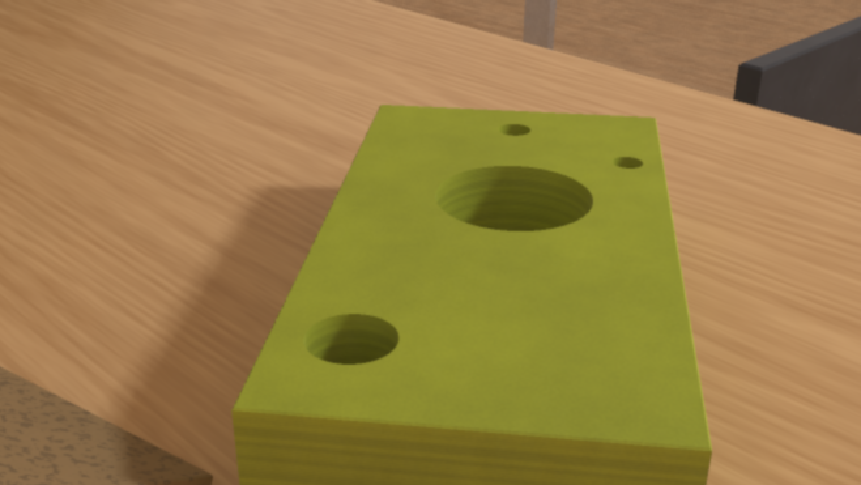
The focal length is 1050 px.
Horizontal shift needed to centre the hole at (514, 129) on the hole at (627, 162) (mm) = 47
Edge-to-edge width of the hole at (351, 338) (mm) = 24
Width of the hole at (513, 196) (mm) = 50
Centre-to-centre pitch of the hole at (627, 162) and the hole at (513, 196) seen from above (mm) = 50
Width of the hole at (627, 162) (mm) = 10
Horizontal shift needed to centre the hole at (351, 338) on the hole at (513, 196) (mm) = 97
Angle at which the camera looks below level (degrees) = 27
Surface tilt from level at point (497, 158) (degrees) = 0
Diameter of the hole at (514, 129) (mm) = 12
